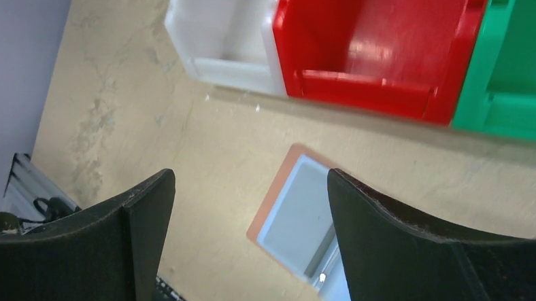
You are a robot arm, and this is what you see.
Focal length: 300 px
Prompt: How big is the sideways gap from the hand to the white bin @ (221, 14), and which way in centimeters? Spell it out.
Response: Three centimetres to the left

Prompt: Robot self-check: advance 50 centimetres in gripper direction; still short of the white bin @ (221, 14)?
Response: No

